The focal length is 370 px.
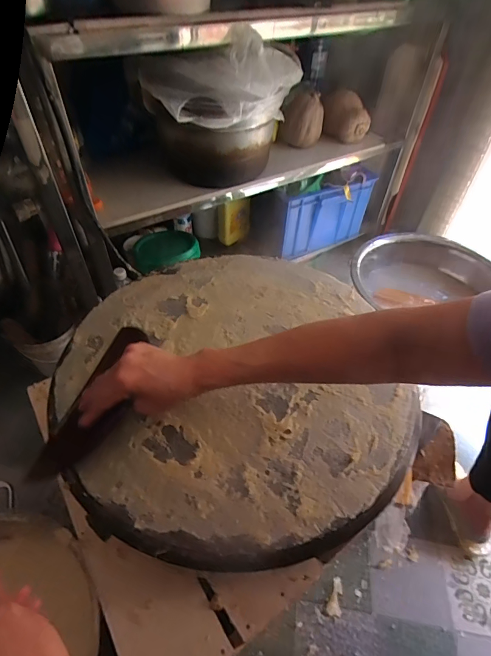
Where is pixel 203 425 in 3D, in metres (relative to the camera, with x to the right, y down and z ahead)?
(-0.050, 0.117, 0.445)

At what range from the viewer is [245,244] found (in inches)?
52.13

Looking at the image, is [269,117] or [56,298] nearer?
[269,117]

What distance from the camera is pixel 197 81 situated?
68.7cm

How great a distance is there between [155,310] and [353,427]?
0.33 meters

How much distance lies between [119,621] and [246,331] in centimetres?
41.0

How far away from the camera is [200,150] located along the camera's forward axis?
841mm

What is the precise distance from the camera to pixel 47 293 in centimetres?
90.9

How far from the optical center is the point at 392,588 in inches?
28.10

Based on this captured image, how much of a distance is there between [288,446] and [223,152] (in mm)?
674

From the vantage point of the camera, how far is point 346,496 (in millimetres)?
403

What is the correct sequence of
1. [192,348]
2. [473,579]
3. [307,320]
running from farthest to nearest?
[473,579] > [307,320] > [192,348]

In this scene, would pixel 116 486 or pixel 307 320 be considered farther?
pixel 307 320

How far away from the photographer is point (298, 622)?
67.2cm

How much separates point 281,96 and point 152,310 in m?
0.58

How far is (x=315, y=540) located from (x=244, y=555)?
74 mm

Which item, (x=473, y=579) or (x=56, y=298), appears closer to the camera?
(x=473, y=579)

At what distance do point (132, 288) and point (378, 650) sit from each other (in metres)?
0.77

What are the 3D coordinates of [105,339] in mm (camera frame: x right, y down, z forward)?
(-204, 17, 536)

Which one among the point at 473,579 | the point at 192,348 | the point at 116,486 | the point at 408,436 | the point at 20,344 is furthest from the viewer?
the point at 20,344

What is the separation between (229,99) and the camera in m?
0.72

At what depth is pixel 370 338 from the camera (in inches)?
14.75

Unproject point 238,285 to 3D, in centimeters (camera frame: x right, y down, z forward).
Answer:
(-1.2, -7.3, 62.9)
